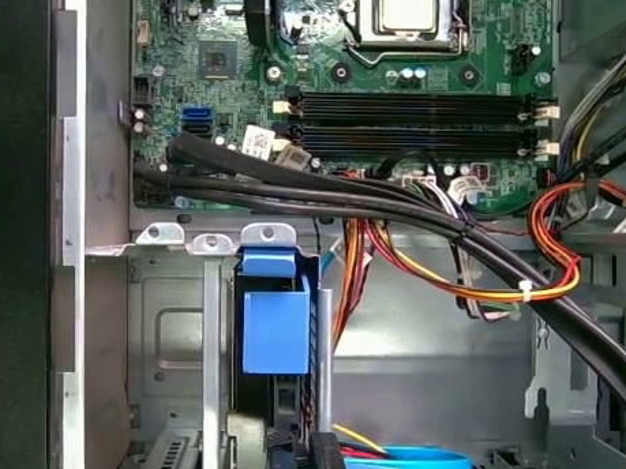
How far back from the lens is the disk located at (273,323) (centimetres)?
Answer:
~17.0 centimetres.
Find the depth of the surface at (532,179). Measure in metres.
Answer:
~0.325 metres.
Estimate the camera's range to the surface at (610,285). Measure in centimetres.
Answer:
~27.5 centimetres.
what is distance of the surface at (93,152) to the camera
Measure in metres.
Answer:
~0.248 metres.
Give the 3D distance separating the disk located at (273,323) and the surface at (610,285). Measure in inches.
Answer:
~7.5 inches.
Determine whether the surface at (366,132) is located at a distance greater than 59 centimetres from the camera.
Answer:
No.
